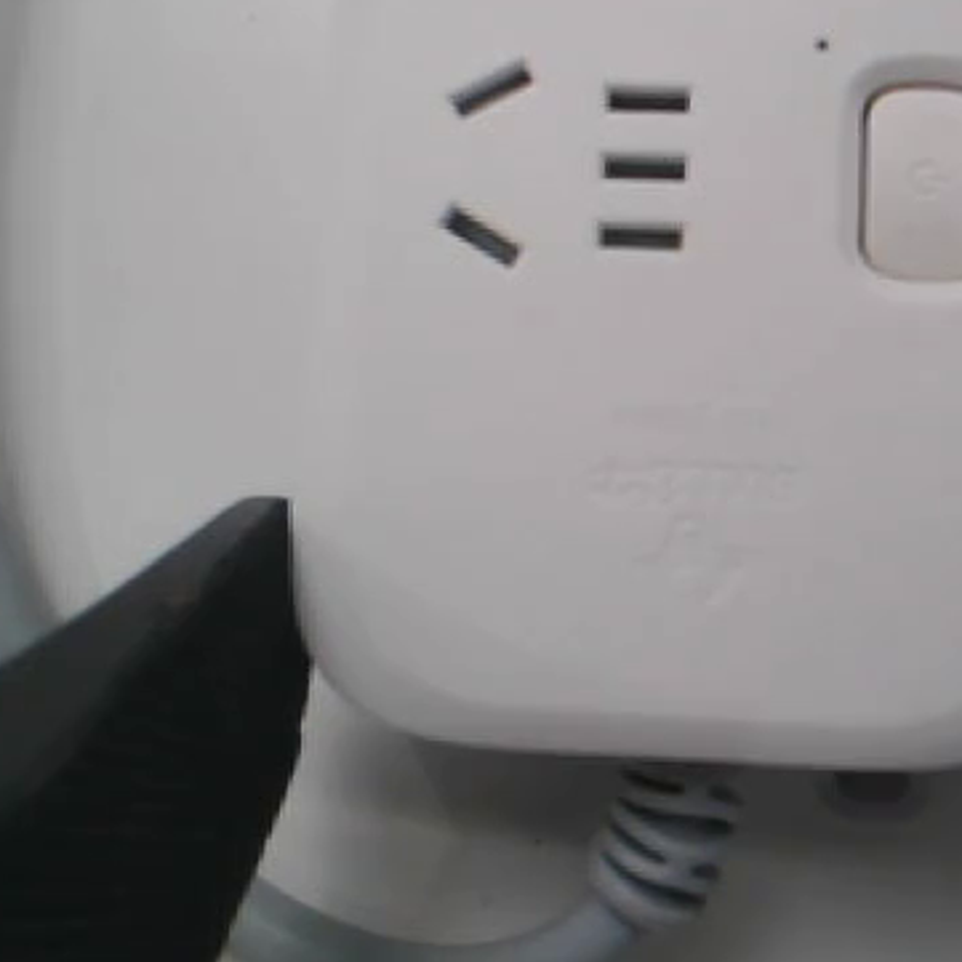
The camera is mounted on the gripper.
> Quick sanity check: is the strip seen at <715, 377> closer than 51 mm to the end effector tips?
Yep
